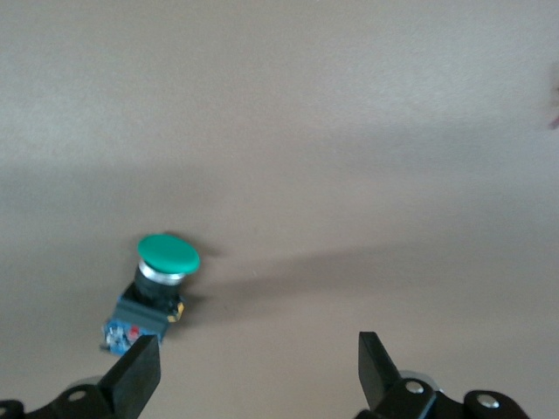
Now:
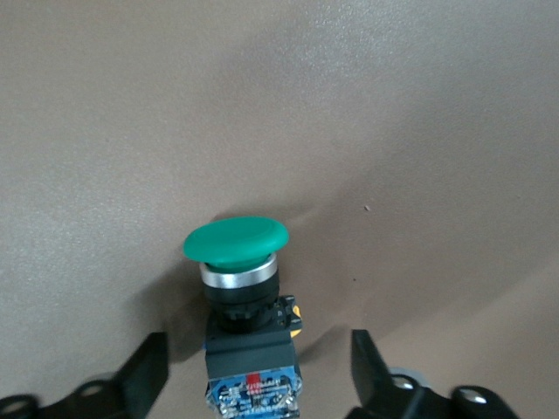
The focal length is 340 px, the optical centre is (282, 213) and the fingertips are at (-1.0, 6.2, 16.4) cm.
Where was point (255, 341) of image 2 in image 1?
[147, 311]
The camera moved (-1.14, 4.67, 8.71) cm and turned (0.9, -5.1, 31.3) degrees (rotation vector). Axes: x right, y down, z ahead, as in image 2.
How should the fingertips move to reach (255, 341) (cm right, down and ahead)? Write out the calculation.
Same point in image 1: (147, 311)
Lens distortion: small, but the shift is too small to rely on once the turn is undone
Depth by eye ≈ 12.7 cm
Right of the camera = (x - centre x) · depth / focal length = (255 - 282) · 12.7 / 340 = -1.0 cm
Down from the camera = (y - centre y) · depth / focal length = (341 - 213) · 12.7 / 340 = 4.8 cm
From the fingertips = (right, down, depth) - fingertips = (-1.0, 4.8, 12.7) - (-1.0, 6.2, 16.4) = (0.0, -1.4, -3.7) cm
Between the fingers? maybe
